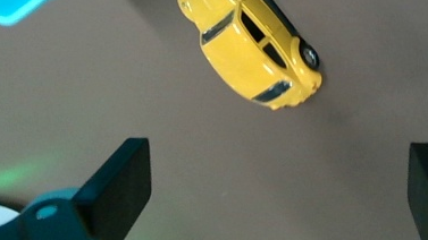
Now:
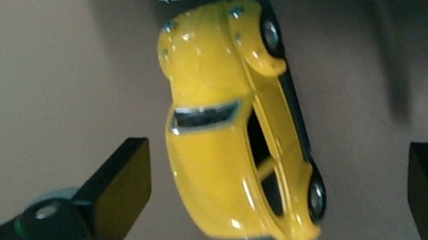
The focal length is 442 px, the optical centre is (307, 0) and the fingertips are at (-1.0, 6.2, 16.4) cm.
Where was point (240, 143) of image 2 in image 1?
[241, 32]
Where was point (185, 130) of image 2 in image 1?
[210, 40]
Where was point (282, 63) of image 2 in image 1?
out of view
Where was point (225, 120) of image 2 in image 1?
[229, 23]
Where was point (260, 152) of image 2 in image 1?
[257, 34]
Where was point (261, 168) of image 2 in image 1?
[260, 42]
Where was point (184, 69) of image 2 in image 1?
[197, 8]
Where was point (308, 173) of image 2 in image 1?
[297, 42]
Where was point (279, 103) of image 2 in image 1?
[261, 6]
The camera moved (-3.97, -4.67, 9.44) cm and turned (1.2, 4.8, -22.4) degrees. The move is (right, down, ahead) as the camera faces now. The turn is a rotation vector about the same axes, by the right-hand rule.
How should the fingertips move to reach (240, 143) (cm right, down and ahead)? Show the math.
In image 1: (241, 32)
Lens distortion: small
Corrected for the turn = (241, 32) rotated by (-1.2, -4.8, 22.4) degrees = (194, 6)
Disparity in y = 6 − 143 = -137 px
Pixels from centre = 6 − 0 = 6 px
Depth = (focal length × move down − pixels from centre × move ahead) / disparity = (442 × (-4.67) − 6 × 9.44) / (-137) = (-2064.14 − 56.64) / (-137) = -2120.78 / (-137) = 15.5 cm
Right of the camera = (x − centre x) × depth / focal length = (240 − 307) × 15.5 / 442 = -2.3 cm
Down from the camera = (y − centre y) × depth / focal length = (143 − 0) × 15.5 / 442 = 5.0 cm
Offset = (right, down, depth) − fingertips = (-2.3, 5.0, 15.5) − (-1.0, 6.2, 16.4) = (-1.3, -1.2, -0.9) cm
Between the fingers? maybe
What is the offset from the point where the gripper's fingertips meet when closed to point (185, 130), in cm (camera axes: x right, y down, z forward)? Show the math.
In image 1: (210, 40)
Lens distortion: small
Corrected for the turn = (210, 40) rotated by (-1.2, -4.8, 22.4) degrees = (161, 2)
Disparity in y = 2 − 130 = -128 px
Pixels from centre = 2 − 0 = 2 px
Depth = (focal length × move down − pixels from centre × move ahead) / disparity = (442 × (-4.67) − 2 × 9.44) / (-128) = (-2064.14 − 18.88) / (-128) = -2083.02 / (-128) = 16.3 cm
Right of the camera = (x − centre x) × depth / focal length = (185 − 307) × 16.3 / 442 = -4.5 cm
Down from the camera = (y − centre y) × depth / focal length = (130 − 0) × 16.3 / 442 = 4.8 cm
Offset = (right, down, depth) − fingertips = (-4.5, 4.8, 16.3) − (-1.0, 6.2, 16.4) = (-3.5, -1.4, -0.1) cm
Between the fingers? maybe
